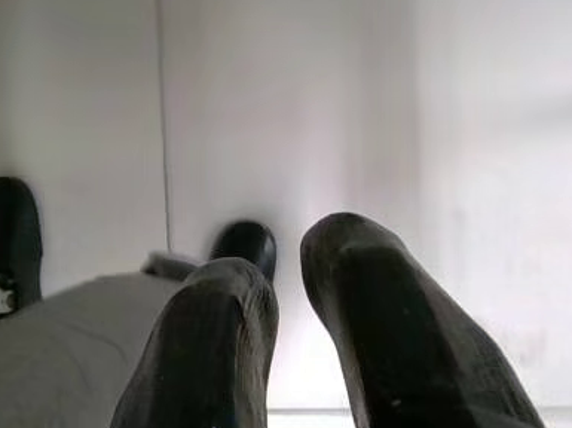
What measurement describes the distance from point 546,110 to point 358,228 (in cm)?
61.1

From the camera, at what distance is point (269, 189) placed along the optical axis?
0.63 m

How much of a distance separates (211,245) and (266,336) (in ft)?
1.77

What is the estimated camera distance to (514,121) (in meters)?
0.64

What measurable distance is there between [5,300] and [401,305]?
580 mm

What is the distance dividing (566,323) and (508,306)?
0.06 m

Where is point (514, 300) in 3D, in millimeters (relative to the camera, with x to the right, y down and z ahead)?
(232, 89, 635)

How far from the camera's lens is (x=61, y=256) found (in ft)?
2.06

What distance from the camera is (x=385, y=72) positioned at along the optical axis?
2.084 ft

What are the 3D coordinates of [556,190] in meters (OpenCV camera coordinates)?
(0.275, -0.023, 0.640)

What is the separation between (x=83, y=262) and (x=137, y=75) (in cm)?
21.0

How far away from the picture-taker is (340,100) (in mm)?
634

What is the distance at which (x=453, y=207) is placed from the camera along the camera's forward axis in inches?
24.97

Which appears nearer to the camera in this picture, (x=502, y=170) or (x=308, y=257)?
(x=308, y=257)

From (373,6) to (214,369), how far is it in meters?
0.63

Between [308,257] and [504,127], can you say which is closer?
[308,257]

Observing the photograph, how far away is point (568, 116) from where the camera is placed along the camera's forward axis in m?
0.64

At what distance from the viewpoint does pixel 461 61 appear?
0.64 meters

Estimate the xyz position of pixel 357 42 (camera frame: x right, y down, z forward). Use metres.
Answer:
(0.073, -0.179, 0.636)

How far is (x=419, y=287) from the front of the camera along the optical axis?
76mm
